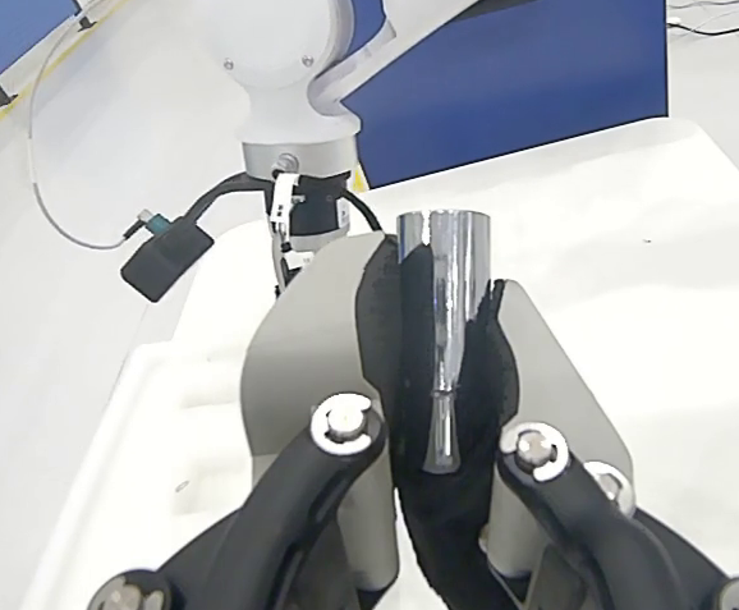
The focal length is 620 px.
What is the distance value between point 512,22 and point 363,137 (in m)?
0.230

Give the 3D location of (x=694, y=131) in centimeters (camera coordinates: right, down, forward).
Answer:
(35.4, -19.0, 62.7)

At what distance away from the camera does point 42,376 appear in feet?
5.842

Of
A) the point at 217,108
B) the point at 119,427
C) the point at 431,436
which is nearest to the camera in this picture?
the point at 431,436

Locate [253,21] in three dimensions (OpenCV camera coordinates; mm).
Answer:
(-62, -152, 333)

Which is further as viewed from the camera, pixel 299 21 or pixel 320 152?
pixel 320 152

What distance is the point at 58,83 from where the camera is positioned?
160.36 inches

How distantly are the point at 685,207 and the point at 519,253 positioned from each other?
16.4 centimetres

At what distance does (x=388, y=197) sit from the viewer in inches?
28.78

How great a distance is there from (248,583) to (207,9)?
33.5cm

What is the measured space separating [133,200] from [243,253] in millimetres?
1869

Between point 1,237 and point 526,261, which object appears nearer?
point 526,261

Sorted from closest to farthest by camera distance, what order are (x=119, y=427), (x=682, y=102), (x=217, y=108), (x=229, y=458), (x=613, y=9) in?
(x=229, y=458) < (x=119, y=427) < (x=613, y=9) < (x=682, y=102) < (x=217, y=108)

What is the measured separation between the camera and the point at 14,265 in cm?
233.8

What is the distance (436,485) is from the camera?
0.111 m

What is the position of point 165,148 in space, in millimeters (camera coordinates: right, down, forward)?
(-866, -665, 2703)

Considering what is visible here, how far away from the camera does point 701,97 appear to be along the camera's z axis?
5.808 feet

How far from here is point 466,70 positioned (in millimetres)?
714

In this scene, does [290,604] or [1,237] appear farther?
[1,237]

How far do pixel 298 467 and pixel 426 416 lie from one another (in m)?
0.037

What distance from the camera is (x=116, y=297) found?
1943mm

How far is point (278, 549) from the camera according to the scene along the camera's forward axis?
0.075m

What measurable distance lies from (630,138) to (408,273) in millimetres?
632
